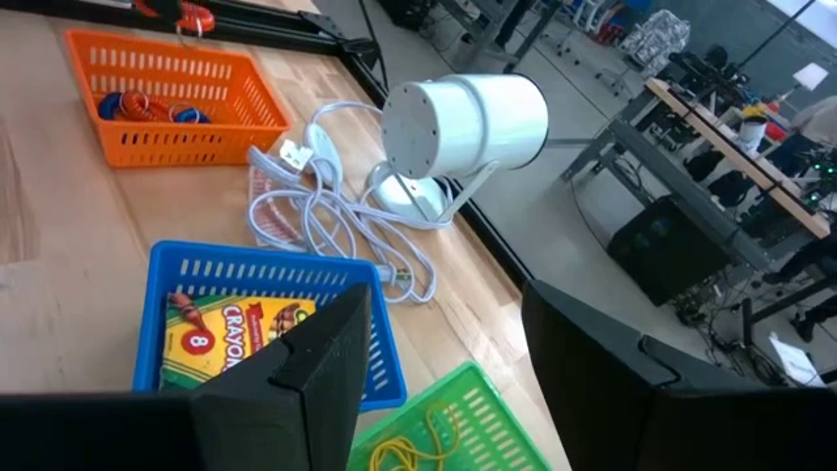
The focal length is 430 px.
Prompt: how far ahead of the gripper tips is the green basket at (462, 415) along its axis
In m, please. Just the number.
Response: 0.164

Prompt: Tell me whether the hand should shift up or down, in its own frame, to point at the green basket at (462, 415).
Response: down

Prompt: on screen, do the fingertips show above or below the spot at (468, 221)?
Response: below

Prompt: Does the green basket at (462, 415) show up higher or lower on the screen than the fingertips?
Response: lower

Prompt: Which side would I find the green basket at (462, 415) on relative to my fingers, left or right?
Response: right

